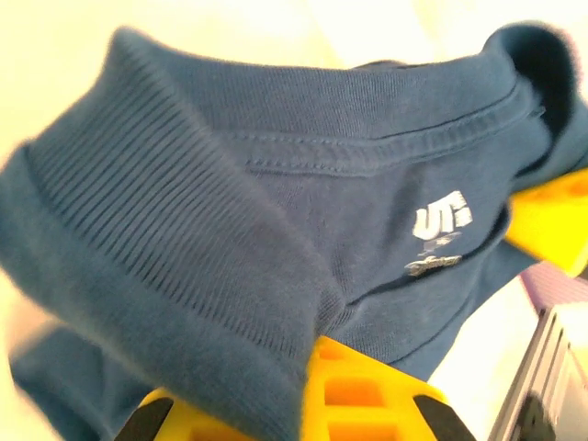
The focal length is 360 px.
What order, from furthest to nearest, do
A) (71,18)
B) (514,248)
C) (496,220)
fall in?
(71,18) > (514,248) > (496,220)

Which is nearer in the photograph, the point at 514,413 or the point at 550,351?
the point at 514,413

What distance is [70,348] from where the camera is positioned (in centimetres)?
19.2

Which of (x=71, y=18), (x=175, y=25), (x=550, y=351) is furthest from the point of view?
(x=550, y=351)

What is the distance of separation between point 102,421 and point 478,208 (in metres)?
0.208

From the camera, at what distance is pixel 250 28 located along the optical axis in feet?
1.184

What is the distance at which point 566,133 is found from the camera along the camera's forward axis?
144mm

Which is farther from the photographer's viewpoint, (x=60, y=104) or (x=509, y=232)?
(x=60, y=104)

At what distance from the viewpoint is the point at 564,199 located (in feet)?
0.453

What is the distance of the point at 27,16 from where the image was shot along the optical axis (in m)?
0.232

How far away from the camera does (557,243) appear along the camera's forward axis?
14.2 cm

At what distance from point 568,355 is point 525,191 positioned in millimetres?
670

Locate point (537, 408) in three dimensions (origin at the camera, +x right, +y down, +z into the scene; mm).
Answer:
(340, 256, 490)

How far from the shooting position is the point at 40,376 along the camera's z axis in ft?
0.605

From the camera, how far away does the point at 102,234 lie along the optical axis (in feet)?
0.200

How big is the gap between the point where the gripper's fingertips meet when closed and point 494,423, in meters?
0.468

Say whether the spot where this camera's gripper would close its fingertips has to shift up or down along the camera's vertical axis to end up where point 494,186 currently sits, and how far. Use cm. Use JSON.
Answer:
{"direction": "up", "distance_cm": 4.9}

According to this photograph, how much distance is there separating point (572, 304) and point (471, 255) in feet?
2.154

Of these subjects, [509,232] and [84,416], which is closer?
[509,232]

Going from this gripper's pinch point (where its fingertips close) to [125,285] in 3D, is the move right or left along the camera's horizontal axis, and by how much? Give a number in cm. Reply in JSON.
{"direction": "left", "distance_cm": 2.9}

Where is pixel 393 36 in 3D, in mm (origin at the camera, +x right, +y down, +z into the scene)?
(158, -279, 538)

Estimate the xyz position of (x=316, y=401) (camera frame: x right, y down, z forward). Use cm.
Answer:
(0.5, 3.1, 6.2)

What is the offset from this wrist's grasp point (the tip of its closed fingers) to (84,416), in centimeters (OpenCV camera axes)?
(-10.8, 6.7, 9.5)

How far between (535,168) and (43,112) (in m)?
0.269

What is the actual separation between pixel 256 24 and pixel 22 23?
0.210m

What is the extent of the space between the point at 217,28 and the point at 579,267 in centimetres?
33.0

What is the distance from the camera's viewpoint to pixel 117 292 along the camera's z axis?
0.061 m
